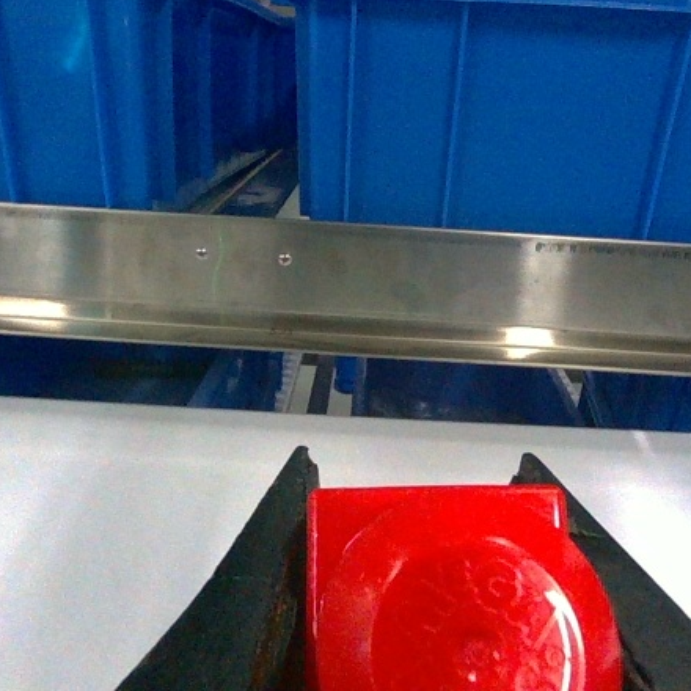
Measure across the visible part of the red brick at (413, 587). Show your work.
Actual span: about 3.3 cm
Opposite edges: (307, 587), (605, 587)
Apparent span = 605 - 307 = 298 px
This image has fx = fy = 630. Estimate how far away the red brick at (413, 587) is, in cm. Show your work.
Depth = focal length * actual span / apparent span = 630 * 3.3 / 298 = 7.0 cm
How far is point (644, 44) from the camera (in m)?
0.38
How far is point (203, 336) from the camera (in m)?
0.46
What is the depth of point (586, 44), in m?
0.38
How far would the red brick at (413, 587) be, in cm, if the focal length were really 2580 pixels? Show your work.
Depth = focal length * actual span / apparent span = 2580 * 3.3 / 298 = 28.6 cm
